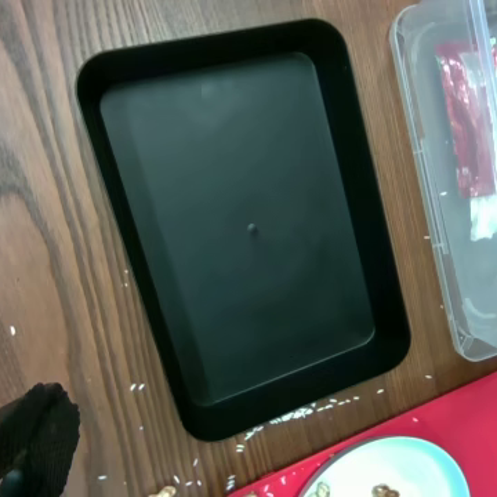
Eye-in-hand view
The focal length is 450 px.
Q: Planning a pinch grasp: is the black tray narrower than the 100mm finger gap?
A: No
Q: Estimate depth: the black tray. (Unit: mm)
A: 350mm
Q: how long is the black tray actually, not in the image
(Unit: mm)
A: 284mm
